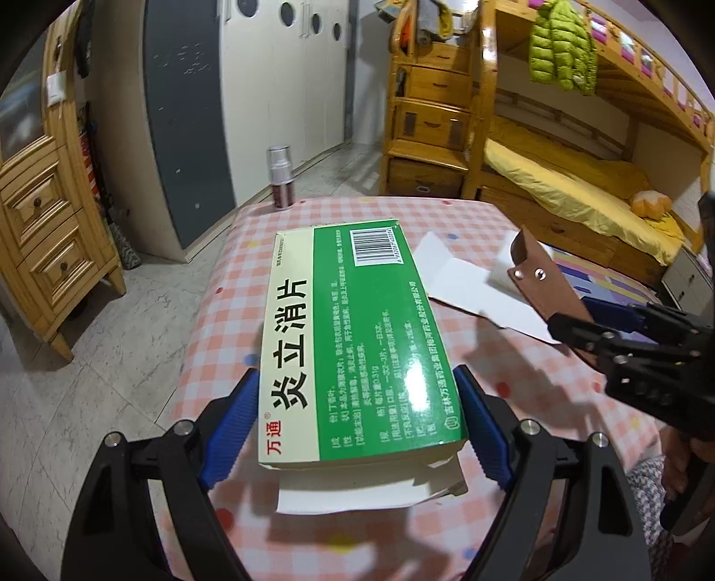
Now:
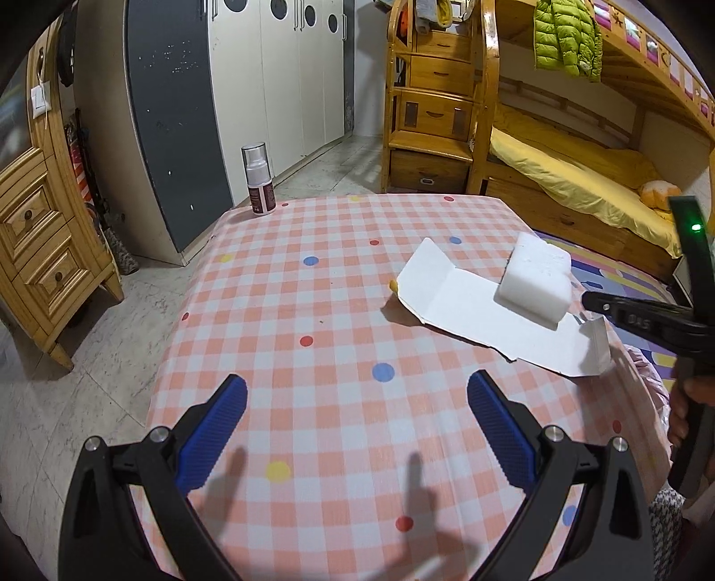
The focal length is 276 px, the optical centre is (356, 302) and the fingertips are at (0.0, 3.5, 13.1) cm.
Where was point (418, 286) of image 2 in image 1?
[422, 269]
